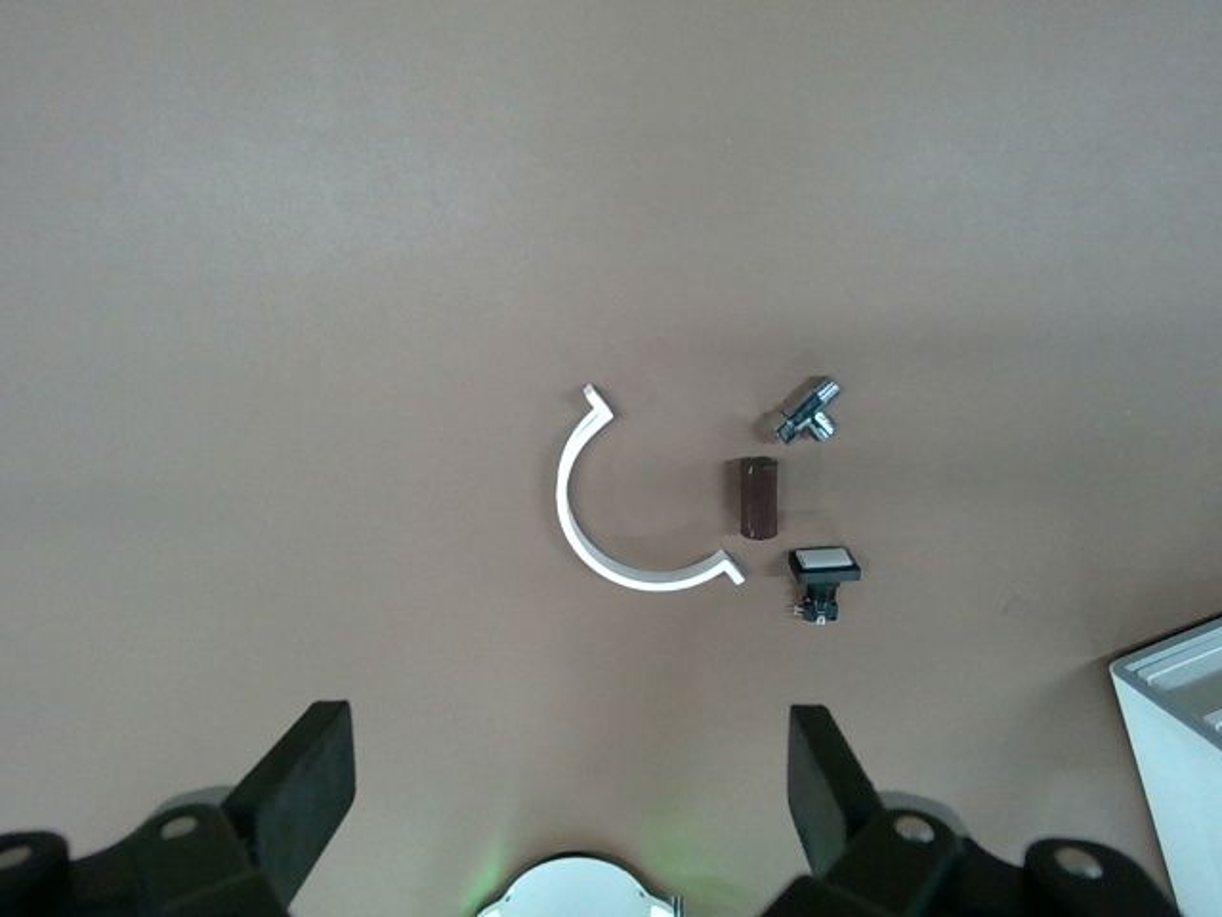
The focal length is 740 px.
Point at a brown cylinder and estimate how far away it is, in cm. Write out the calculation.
Pixel: (757, 472)
Endpoints: (758, 457), (758, 539)
Apparent span = 539 - 457 = 82 px
Actual span ≈ 6.6 cm
Distance = focal length × actual span / apparent span = 740 × 6.6 / 82 = 59.6 cm
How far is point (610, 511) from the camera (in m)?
0.599
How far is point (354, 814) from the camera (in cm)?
67.0
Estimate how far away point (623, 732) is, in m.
0.658
